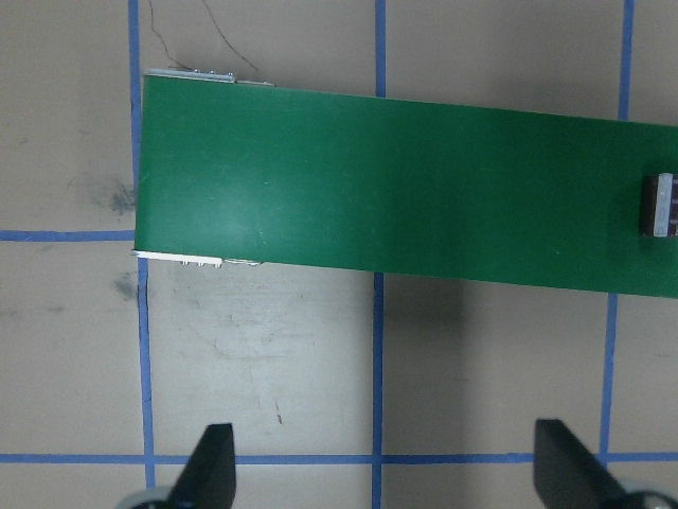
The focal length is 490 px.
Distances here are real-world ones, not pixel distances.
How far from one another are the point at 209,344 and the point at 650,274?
0.425 m

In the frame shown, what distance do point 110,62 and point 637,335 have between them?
1.970 feet

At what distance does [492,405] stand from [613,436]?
0.135 metres

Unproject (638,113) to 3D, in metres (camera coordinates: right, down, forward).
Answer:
(0.295, -0.140, 0.489)

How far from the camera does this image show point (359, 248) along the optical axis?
1.398 feet

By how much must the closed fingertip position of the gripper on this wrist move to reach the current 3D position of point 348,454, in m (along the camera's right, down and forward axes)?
(-0.007, 0.153, 0.357)

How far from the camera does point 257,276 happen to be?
50.0 cm

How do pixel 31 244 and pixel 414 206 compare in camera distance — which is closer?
pixel 414 206

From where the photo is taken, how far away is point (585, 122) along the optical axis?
42.3 cm

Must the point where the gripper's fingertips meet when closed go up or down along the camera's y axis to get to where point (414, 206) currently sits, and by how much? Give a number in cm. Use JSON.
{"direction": "up", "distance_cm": 10.0}

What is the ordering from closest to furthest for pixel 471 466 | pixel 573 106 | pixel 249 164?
pixel 249 164
pixel 573 106
pixel 471 466

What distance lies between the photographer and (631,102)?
0.488 meters

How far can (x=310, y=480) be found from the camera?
0.519m

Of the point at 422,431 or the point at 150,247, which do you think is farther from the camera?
the point at 422,431

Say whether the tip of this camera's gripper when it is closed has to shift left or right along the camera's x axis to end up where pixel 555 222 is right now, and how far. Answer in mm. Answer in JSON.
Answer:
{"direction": "right", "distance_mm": 174}

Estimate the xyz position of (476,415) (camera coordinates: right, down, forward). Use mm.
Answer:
(139, 170, 515)

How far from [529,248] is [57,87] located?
0.475 meters

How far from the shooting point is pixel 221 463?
0.132 metres

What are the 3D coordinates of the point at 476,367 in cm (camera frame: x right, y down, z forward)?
(13.8, 11.8, 51.0)

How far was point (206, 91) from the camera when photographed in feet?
1.360

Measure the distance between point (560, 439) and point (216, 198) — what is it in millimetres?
350

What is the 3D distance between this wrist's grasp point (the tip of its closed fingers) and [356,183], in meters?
0.288

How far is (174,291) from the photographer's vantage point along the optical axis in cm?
50.1

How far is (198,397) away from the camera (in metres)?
0.511

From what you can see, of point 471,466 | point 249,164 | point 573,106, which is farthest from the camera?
point 471,466

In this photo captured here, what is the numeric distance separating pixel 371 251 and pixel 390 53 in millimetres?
204
